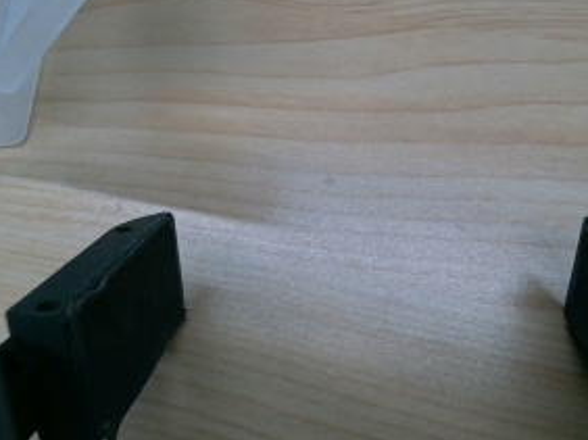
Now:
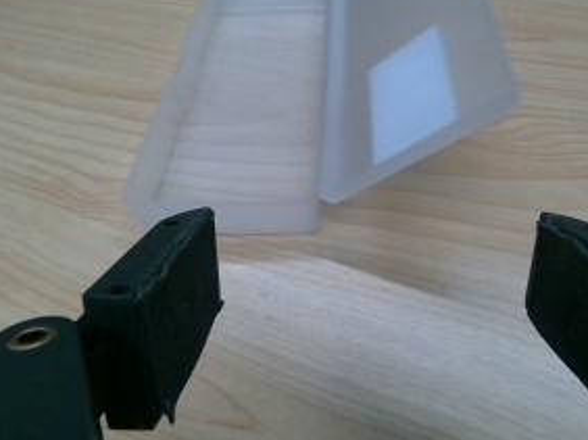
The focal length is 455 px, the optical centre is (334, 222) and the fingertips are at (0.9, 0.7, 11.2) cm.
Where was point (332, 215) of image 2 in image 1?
[50, 117]
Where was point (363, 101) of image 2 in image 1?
out of view
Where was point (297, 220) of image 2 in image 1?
out of view
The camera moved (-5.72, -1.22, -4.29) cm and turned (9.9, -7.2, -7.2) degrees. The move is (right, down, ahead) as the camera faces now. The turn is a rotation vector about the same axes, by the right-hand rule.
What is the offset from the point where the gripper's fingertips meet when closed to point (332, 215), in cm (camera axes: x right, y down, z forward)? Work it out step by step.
In image 1: (50, 117)
Lens distortion: small
With the camera's turn undone = (50, 117) rotated by (-9.9, 7.2, 7.2) degrees = (140, 173)
Shift in x = 140 − 332 = -192 px
Pixels from centre = 140 − 334 = -194 px
Depth = (focal length × move right − pixels from centre × move ahead) ÷ shift = (455 × (-5.72) − (-194) × (-4.29)) ÷ (-192) = (-2602.6 − 832.26) ÷ (-192) = -3434.86 ÷ (-192) = 17.9 cm
Right of the camera = (x − centre x) × depth ÷ focal length = (332 − 334) × 17.9 ÷ 455 = -0.1 cm
Down from the camera = (y − centre y) × depth ÷ focal length = (215 − 222) × 17.9 ÷ 455 = -0.3 cm
Offset = (right, down, depth) − fingertips = (-0.1, -0.3, 17.9) − (0.9, 0.7, 11.2) = (-1.0, -1.0, 6.7) cm
If I closed now, would that point be between the fingertips? no
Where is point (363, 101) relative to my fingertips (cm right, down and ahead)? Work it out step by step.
In image 1: out of view, so can't triangulate
Depth by eye ≈ 18.2 cm
Right of the camera = (x − centre x) × depth ÷ focal length = (363 − 334) × 18.2 ÷ 455 = 1.2 cm
Down from the camera = (y − centre y) × depth ÷ focal length = (101 − 222) × 18.2 ÷ 455 = -4.8 cm
Offset = (right, down, depth) − fingertips = (1.2, -4.8, 18.2) − (0.9, 0.7, 11.2) = (0.3, -5.5, 7.0) cm
If I closed now, would that point be between the fingertips? no
